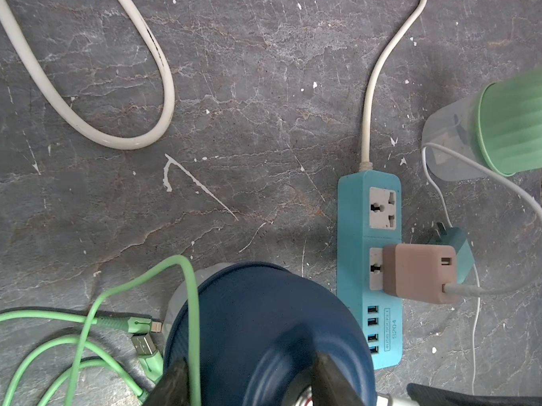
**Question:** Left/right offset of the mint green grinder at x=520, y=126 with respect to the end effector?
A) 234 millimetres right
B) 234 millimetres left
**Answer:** A

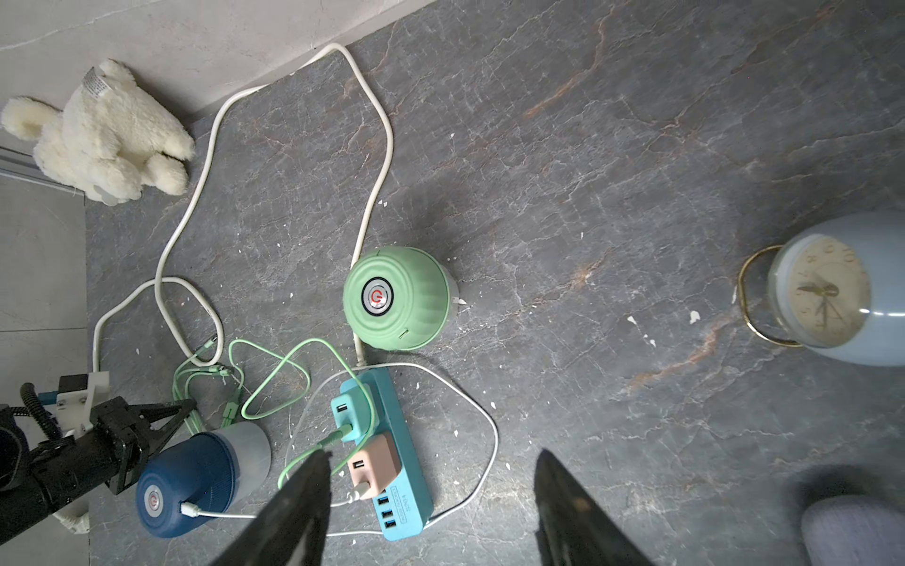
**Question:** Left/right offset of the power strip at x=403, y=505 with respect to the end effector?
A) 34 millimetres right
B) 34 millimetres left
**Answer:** B

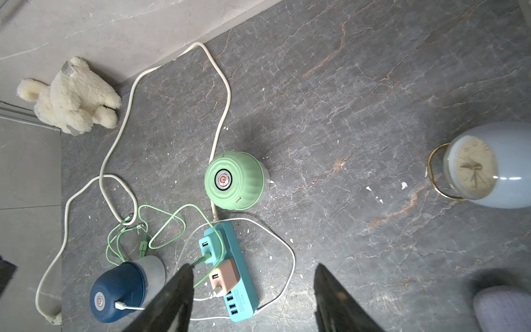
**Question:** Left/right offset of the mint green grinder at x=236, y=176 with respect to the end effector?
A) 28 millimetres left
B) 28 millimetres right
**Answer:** A

